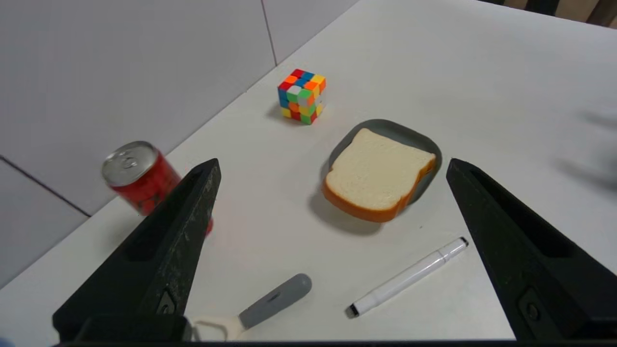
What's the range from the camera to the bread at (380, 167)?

Its depth is about 38.2 centimetres.

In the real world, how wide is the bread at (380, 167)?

Something like 10.4 centimetres.

